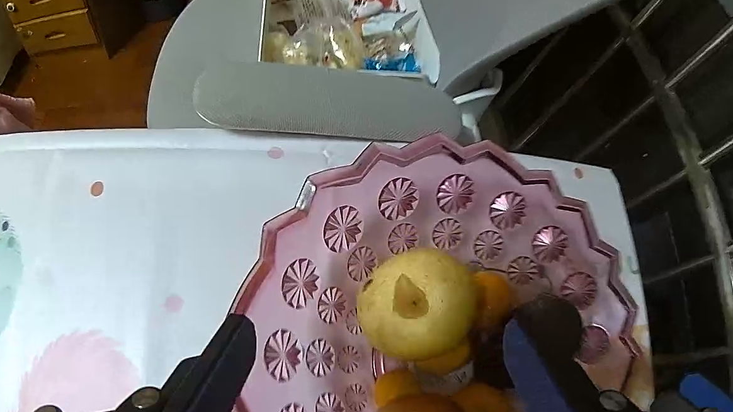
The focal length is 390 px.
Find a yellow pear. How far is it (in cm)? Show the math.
Pixel: (417, 305)
Edges: (359, 324), (476, 285)
Apparent size = sqrt((476 - 359)^2 + (324 - 285)^2) = 123 px
Physical size: about 7.2 cm
Distance = focal length * physical size / apparent size = 390 * 7.2 / 123 = 22.8 cm
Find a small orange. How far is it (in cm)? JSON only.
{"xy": [393, 385], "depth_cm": 23.0}
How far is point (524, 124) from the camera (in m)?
0.75
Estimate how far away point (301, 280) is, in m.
0.22
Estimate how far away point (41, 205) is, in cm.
23.0
